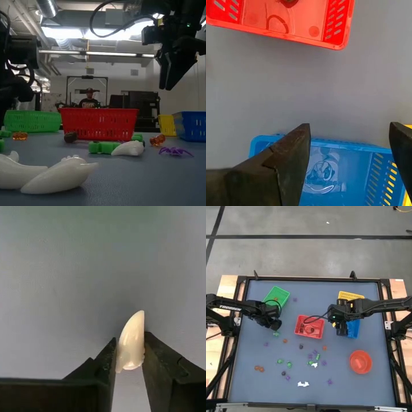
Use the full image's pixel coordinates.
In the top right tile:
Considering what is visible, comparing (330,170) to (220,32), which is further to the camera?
(330,170)

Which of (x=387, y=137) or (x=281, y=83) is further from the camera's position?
(x=387, y=137)

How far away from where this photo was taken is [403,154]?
0.275ft

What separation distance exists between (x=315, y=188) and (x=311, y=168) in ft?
0.086

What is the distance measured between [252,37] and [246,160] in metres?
0.164

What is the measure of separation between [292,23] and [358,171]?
0.628ft

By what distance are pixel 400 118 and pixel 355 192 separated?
11.2cm

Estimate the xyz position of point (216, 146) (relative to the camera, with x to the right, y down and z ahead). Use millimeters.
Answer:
(-97, 46, 208)

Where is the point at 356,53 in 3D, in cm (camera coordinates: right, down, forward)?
(5.6, -5.9, 21.4)

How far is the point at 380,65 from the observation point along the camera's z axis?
219 millimetres

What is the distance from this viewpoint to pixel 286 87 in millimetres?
210

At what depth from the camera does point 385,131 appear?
22.8 centimetres

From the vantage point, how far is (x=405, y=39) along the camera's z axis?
0.219m

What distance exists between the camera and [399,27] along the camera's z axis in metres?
0.216

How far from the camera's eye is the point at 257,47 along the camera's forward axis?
20.2cm

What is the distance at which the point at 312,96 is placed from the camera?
0.214 meters

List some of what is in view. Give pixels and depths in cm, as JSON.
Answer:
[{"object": "blue basket", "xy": [344, 166], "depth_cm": 22.5}]

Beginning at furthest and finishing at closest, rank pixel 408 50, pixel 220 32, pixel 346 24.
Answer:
pixel 408 50 > pixel 220 32 > pixel 346 24
